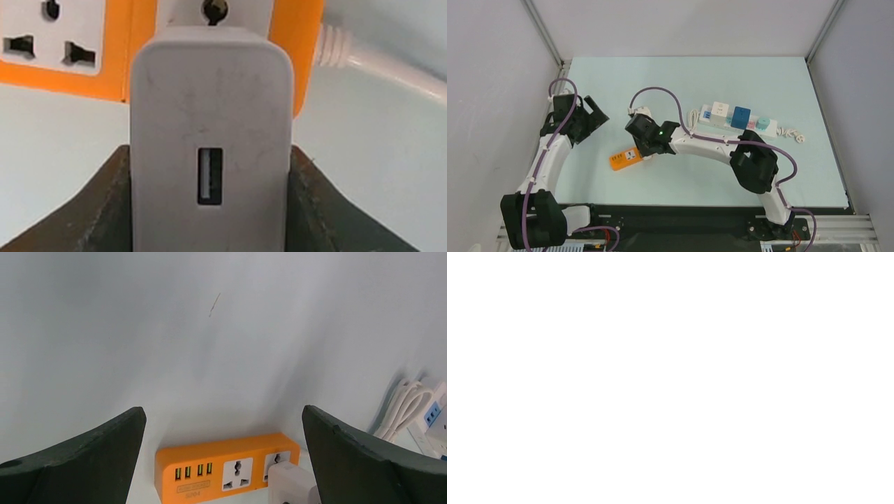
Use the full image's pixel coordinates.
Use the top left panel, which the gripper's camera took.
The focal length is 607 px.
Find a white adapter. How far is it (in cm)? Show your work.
Position in the image: (210, 163)
Endpoints: (132, 163), (289, 163)
Size in the image = 289 - 132 = 157 px
Actual size ≈ 3.1 cm
Distance = focal length · actual size / size in the image = 607 · 3.1 / 157 = 12.0 cm
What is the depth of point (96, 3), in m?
0.19
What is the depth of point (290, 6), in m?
0.19
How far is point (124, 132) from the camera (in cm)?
23.2
